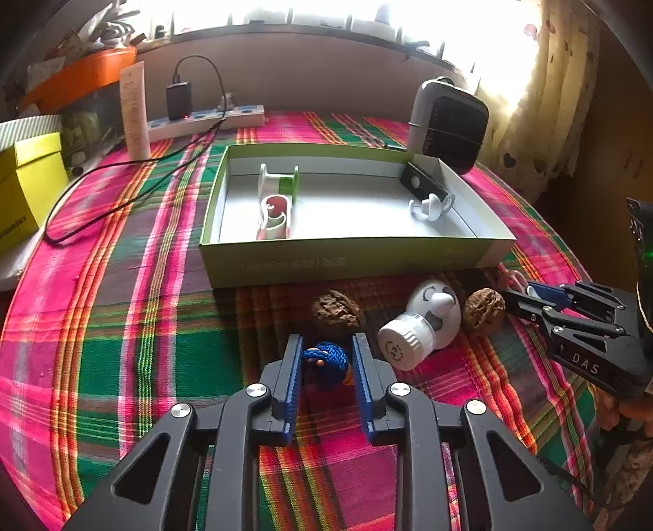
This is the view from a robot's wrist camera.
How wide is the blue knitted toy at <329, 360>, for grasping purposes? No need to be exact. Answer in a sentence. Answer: The true width of the blue knitted toy at <329, 360> is 16 mm.
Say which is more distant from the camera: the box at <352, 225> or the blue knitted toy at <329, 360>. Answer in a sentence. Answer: From the camera's viewpoint, the farther of the box at <352, 225> and the blue knitted toy at <329, 360> is the box.
